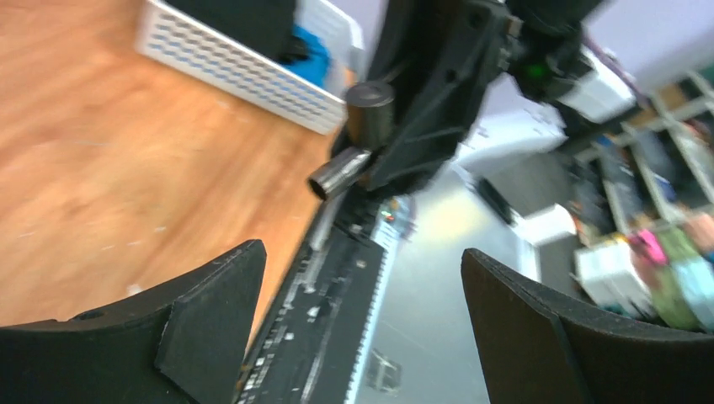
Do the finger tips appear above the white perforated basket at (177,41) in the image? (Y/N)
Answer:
N.
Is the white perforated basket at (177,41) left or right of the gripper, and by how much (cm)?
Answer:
21 cm left.
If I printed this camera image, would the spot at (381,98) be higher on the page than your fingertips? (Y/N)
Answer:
Y.
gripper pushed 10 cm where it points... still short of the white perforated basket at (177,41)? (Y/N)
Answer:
Y.
